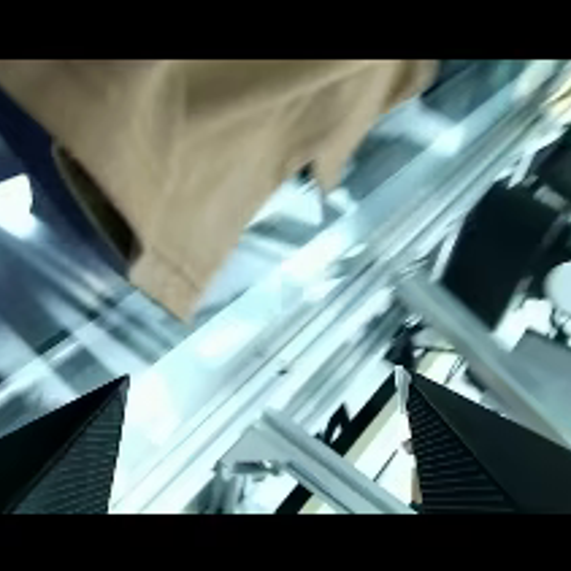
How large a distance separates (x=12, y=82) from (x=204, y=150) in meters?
0.073

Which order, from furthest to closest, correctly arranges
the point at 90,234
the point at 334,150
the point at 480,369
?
1. the point at 480,369
2. the point at 334,150
3. the point at 90,234

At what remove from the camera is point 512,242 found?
1.965ft

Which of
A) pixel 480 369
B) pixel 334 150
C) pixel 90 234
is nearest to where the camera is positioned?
pixel 90 234

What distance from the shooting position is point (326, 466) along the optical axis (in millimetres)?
377

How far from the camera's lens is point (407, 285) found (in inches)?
19.06

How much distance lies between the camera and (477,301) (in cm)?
64.4

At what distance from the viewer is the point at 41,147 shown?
189mm

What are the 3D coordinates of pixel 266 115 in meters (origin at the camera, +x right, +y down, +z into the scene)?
(-0.007, -0.066, 0.254)

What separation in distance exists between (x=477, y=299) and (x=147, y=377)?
44.1cm

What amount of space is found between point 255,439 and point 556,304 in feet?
1.150

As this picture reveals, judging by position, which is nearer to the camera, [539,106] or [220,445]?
[220,445]

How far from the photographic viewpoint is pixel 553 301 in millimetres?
606

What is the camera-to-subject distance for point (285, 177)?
0.293 metres

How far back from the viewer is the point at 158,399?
29.6 cm

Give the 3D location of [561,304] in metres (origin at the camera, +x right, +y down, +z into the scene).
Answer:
(0.250, 0.017, 0.600)

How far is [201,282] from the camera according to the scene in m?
0.278

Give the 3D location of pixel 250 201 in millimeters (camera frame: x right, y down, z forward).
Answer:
(-15, -36, 278)

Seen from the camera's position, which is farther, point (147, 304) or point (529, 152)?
point (529, 152)

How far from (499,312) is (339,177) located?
1.147ft

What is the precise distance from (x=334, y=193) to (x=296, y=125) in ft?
0.230

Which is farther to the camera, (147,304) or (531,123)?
(531,123)

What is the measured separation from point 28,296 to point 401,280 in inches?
12.90
